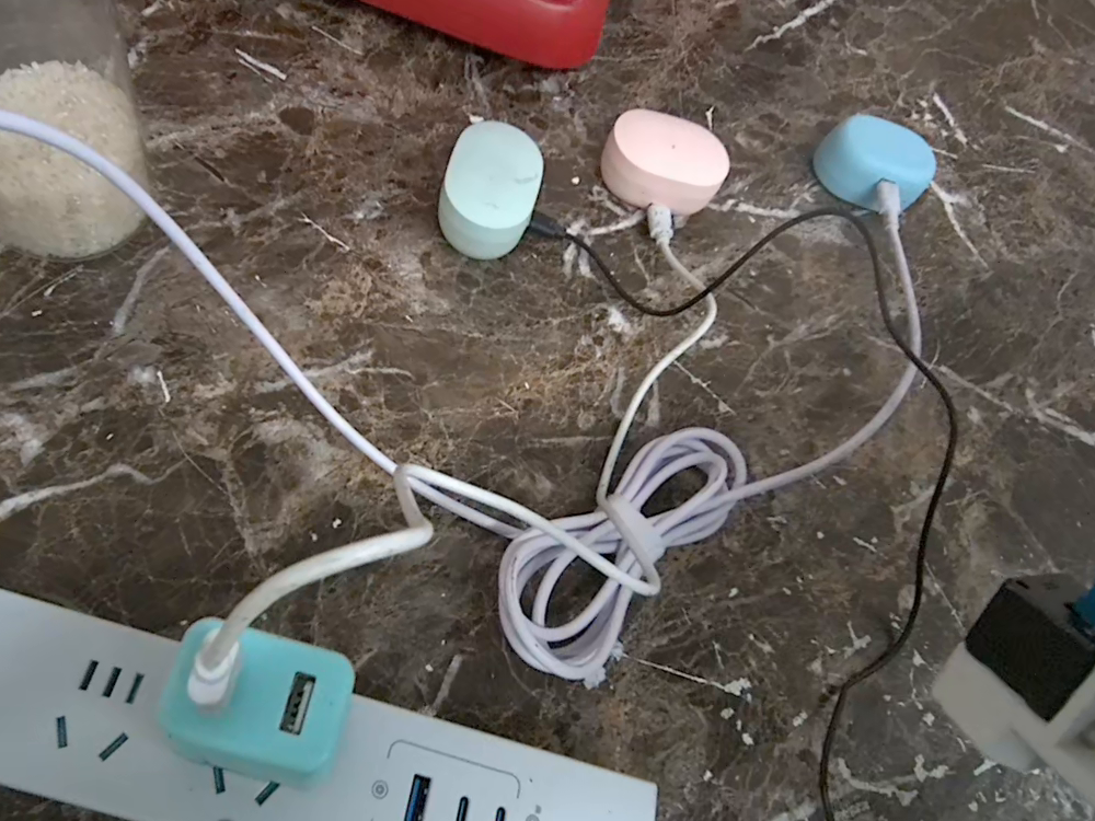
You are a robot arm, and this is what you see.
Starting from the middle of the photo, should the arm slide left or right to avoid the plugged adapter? Right.
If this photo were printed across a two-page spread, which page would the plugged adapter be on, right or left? Left.
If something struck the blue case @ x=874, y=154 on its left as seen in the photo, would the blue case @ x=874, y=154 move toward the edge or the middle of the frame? The edge.
